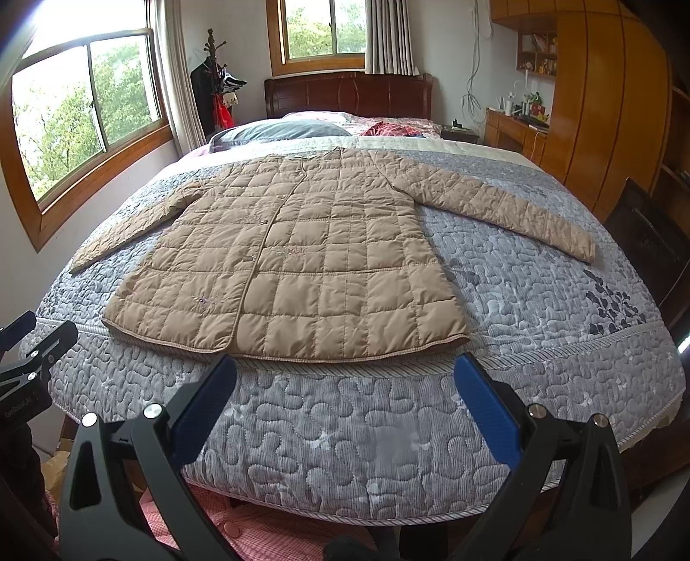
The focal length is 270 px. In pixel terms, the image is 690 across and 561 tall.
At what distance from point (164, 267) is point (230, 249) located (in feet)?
0.38

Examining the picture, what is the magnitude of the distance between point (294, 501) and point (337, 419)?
0.282 ft

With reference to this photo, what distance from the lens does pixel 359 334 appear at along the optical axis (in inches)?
9.94

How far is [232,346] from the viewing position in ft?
0.81

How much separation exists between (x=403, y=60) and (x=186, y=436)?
299.8 centimetres

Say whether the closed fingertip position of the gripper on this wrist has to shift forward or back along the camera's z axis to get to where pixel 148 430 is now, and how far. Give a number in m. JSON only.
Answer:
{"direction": "back", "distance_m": 0.077}

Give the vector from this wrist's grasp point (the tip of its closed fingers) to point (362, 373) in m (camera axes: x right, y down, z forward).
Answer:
(0.014, 0.049, 0.112)

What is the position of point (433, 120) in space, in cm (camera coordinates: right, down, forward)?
(95.4, -178.2, 239.1)

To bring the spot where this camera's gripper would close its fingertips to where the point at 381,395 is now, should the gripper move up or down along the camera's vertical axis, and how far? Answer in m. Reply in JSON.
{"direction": "down", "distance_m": 0.064}

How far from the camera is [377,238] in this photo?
34.9 cm

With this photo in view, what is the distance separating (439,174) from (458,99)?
266.0 centimetres

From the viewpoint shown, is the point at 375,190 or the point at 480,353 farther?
the point at 375,190

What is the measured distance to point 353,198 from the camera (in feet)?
1.42

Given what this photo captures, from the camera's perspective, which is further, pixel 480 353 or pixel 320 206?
pixel 320 206

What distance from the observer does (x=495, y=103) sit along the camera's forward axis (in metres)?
2.12

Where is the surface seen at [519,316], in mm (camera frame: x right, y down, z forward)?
(211, 40, 272)

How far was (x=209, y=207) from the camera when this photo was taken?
45.2 cm

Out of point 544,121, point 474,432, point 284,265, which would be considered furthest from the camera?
point 544,121

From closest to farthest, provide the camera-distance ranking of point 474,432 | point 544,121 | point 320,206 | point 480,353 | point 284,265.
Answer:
point 474,432 → point 480,353 → point 284,265 → point 320,206 → point 544,121

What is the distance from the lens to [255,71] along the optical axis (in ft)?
6.76

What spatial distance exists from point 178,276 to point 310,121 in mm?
1095

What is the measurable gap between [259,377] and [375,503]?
0.16 m

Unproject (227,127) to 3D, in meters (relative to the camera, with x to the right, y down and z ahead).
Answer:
(-1.085, -1.433, 1.950)

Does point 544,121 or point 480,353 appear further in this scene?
point 544,121

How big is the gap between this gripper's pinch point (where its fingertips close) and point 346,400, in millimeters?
115

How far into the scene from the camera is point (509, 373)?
0.23 m

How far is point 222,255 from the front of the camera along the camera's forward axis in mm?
343
